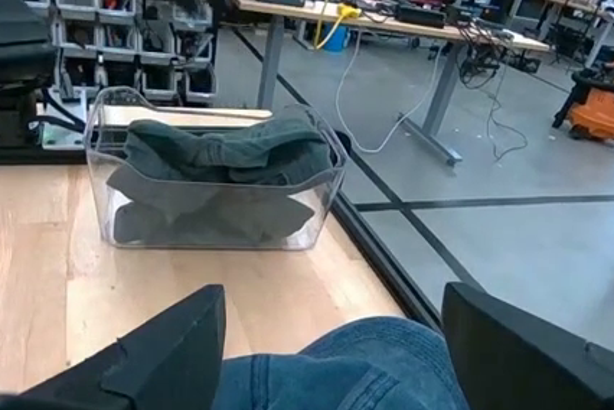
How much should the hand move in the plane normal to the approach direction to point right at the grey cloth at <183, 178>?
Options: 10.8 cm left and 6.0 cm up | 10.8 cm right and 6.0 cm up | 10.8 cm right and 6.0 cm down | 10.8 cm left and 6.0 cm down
10.8 cm left and 6.0 cm down
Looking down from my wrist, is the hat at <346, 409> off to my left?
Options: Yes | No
No
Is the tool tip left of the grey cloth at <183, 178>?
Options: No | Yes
No
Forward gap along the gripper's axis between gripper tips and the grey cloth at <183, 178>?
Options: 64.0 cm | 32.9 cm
32.9 cm
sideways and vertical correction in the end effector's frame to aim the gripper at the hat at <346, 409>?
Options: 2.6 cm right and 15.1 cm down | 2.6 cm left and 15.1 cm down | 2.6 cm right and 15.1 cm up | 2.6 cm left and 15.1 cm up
2.6 cm right and 15.1 cm down
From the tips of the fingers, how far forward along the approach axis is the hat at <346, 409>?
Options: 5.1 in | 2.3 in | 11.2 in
5.1 in
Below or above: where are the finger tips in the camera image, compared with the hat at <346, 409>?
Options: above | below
above
